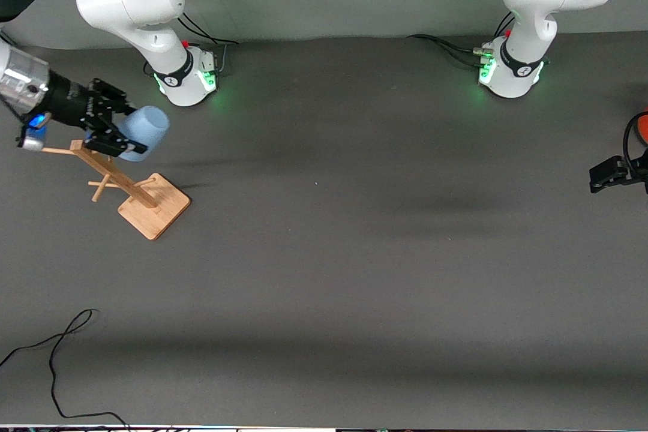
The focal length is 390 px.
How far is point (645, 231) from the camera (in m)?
1.053
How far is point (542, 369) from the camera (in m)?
0.948
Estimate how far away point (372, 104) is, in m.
1.231
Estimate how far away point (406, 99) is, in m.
1.236
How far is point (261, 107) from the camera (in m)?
1.254
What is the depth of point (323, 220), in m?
1.111
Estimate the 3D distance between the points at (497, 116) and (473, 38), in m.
0.310
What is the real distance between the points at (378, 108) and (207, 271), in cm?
70.3
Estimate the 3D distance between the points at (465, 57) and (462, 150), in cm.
33.4
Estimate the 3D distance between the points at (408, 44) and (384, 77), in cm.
16.3
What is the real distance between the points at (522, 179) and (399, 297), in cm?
49.7
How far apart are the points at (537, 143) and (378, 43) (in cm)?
60.2
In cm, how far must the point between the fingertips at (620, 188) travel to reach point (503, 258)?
41.9
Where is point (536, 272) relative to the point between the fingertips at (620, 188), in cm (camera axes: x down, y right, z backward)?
19.7, 4.6, -37.0
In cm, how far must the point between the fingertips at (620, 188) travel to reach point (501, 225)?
42.6
